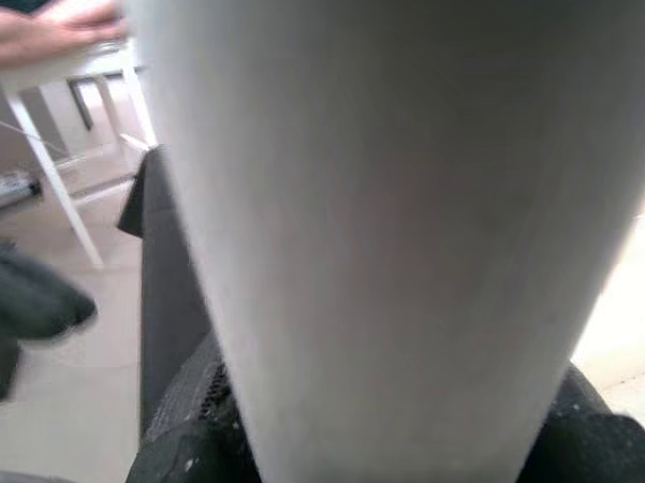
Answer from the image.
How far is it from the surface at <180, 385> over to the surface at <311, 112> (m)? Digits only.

0.05

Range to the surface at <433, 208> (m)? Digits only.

0.04

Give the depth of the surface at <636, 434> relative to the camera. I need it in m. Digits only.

0.06

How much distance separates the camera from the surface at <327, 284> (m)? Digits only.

0.05

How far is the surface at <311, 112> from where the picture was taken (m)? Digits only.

0.04

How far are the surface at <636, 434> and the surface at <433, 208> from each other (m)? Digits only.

0.05

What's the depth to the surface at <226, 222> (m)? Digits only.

0.05

